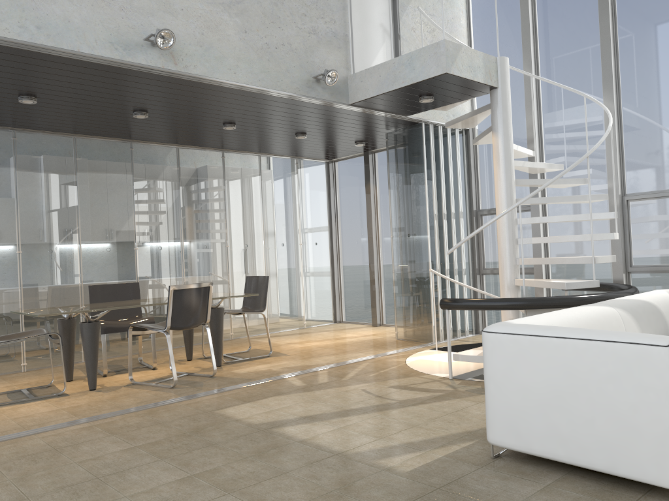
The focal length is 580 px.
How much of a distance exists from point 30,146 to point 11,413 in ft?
10.7

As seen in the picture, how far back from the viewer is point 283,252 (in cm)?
887

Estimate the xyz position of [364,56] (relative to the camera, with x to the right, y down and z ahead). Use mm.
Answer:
(334, -2134, 6362)

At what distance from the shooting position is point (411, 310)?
7214 millimetres

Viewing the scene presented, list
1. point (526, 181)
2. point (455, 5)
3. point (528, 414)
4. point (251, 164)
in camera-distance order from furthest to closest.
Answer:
point (251, 164)
point (455, 5)
point (526, 181)
point (528, 414)

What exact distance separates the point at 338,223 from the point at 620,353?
285 inches

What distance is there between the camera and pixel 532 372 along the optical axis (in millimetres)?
2825

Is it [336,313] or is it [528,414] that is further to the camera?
[336,313]

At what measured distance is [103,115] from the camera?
6017mm

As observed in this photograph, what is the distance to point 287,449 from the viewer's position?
338 centimetres

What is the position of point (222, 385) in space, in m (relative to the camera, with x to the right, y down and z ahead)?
(-1.00, 1.21, 5.19)

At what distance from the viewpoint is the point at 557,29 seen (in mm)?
6739

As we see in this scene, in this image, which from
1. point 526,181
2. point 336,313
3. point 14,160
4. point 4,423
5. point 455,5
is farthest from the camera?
point 336,313

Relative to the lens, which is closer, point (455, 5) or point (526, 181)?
point (526, 181)

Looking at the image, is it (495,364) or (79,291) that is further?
(79,291)

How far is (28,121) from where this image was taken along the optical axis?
6.11m

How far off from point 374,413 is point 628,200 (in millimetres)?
3964

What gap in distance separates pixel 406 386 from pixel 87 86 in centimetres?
377

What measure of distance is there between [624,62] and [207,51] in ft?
14.4

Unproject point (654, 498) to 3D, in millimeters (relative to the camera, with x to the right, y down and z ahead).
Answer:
(1385, 1071, 2504)

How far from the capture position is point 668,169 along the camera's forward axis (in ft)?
19.4

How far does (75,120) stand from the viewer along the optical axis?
618cm

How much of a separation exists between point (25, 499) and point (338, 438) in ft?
5.55
